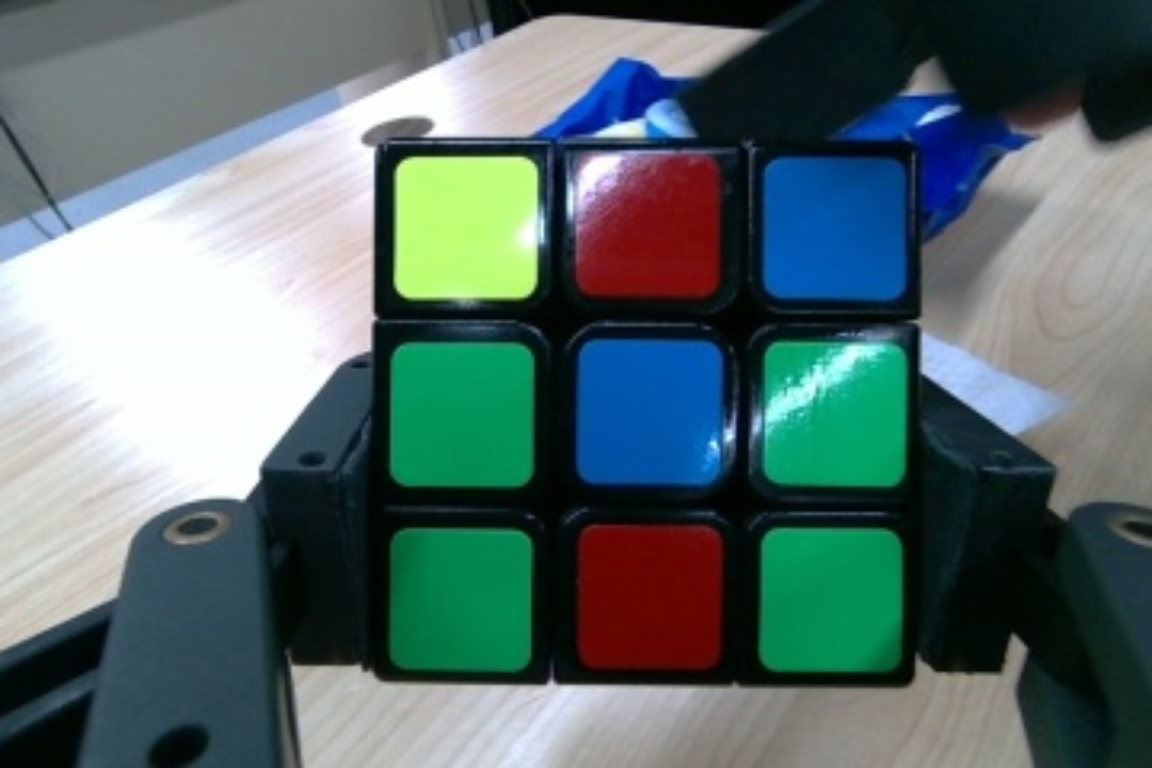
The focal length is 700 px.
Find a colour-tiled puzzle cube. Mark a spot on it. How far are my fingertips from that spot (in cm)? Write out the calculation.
Where the fingertips would meet: pixel (608, 396), depth ≈ 11.2 cm
Colour-tiled puzzle cube: pixel (644, 504), depth ≈ 8.0 cm
Ahead = object depth - fingertip depth = 8.0 - 11.2 = -3.2 cm
Right of the fingertips ≈ 0.1 cm
Down from the fingertips ≈ 1.2 cm
Straight-line distance = √(ahead² + right² + down²) = √((-3.2)² + 0.1² + 1.2²) = 3.4 cm
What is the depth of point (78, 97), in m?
1.295
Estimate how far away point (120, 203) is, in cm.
141.2
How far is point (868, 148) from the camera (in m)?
0.076
